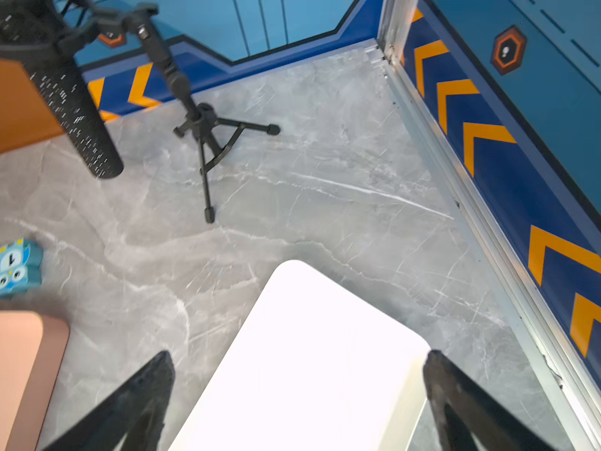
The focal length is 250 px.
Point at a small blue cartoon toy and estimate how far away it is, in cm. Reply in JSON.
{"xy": [17, 273], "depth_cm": 34.8}
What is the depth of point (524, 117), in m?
0.292
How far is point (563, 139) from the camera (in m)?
0.261
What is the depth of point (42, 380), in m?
0.292
